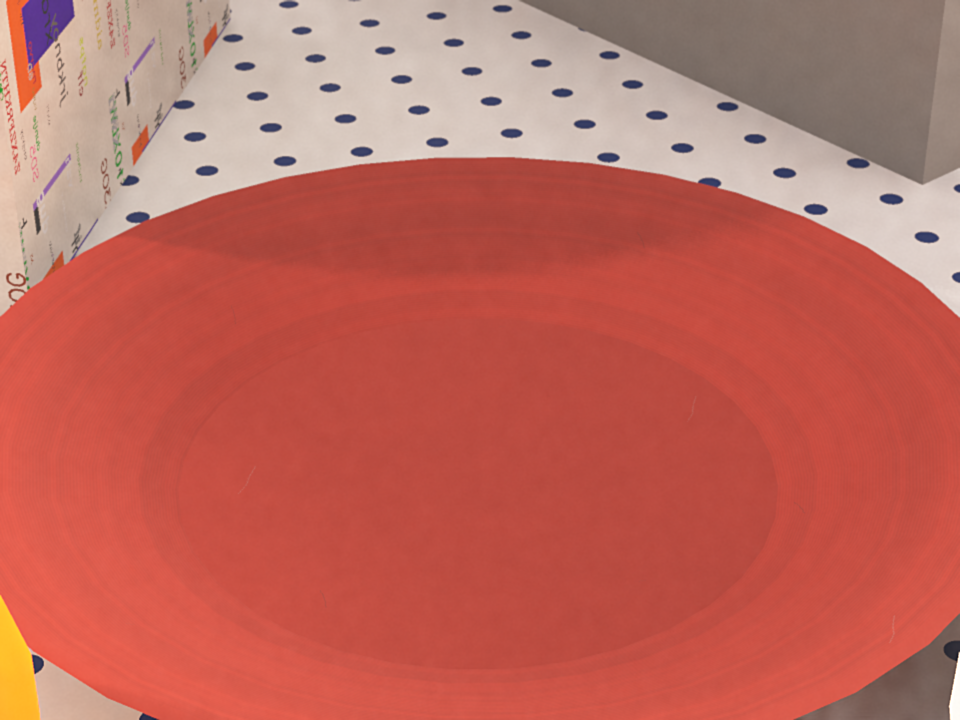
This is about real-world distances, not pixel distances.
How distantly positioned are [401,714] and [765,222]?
154 millimetres

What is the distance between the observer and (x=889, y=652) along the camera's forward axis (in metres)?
0.305

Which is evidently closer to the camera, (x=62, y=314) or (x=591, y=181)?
(x=62, y=314)

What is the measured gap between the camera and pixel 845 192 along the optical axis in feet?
1.534

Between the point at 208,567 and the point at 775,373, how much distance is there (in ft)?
0.372

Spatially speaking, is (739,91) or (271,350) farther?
(739,91)

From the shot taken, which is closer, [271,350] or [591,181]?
[271,350]

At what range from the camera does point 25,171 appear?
41.0 centimetres

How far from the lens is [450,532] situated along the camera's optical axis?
35.5 centimetres

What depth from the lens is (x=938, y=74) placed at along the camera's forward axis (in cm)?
45.6

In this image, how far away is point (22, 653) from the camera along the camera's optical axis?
0.268 meters

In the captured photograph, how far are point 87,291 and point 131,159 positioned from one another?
85 mm

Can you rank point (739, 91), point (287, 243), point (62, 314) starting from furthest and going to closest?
point (739, 91)
point (287, 243)
point (62, 314)

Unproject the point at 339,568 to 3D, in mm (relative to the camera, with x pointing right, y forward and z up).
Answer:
(-23, 347, -35)

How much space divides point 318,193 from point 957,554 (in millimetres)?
162

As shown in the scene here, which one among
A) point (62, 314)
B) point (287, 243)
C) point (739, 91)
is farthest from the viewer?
point (739, 91)

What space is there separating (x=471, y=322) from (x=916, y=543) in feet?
0.369

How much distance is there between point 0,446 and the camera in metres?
0.356

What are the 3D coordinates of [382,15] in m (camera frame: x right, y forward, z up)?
(-0.026, 0.552, 0.091)

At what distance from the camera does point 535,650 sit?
32.9 centimetres

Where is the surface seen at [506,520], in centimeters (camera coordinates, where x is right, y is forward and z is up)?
(0.5, 35.8, -2.7)

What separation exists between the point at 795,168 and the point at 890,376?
0.110m

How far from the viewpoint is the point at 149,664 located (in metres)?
0.309
